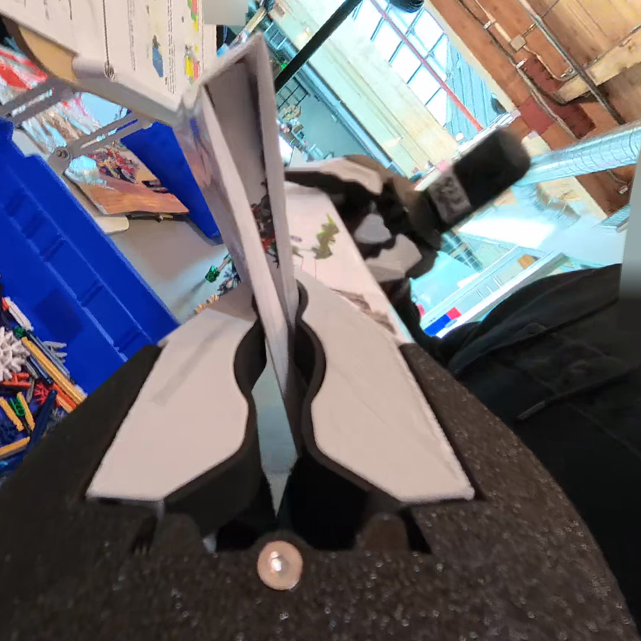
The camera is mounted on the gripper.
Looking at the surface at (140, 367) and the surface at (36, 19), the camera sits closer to the surface at (140, 367).
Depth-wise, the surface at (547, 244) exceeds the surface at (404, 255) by 4434 mm.
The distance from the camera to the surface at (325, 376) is 88 mm.
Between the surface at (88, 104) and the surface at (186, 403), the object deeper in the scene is the surface at (88, 104).
